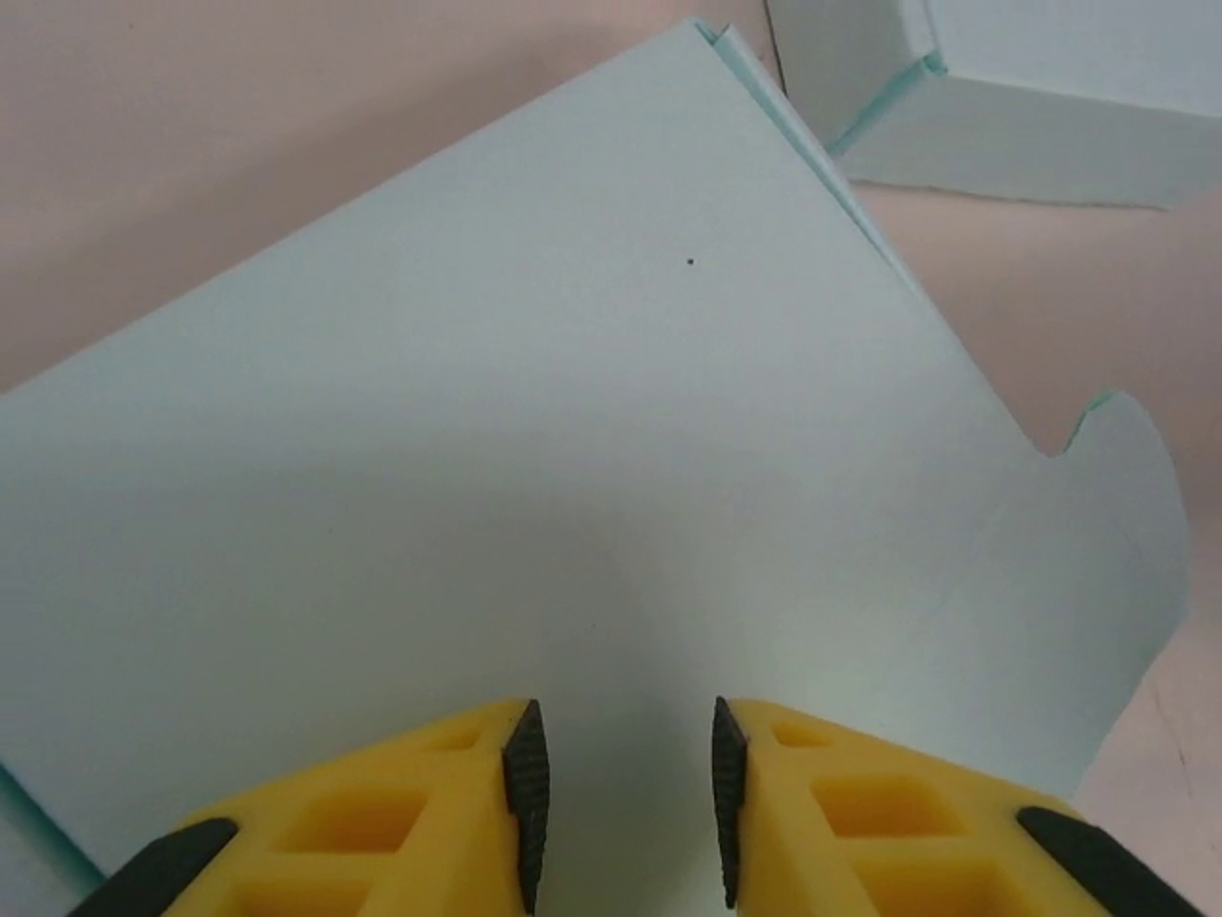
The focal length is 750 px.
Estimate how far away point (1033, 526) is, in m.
0.13
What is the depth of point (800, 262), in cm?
12.8
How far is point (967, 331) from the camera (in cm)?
19.9
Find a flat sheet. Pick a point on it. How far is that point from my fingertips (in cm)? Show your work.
Where the fingertips would meet: pixel (624, 737), depth ≈ 9.4 cm
Flat sheet: pixel (573, 478), depth ≈ 10.7 cm
Forward = object depth - fingertip depth = 10.7 - 9.4 = 1.3 cm
Right of the fingertips ≈ -0.7 cm
Down from the fingertips ≈ -3.2 cm
Distance = √(forward² + right² + down²) = √(1.3² + (-0.7)² + (-3.2)²) = 3.5 cm
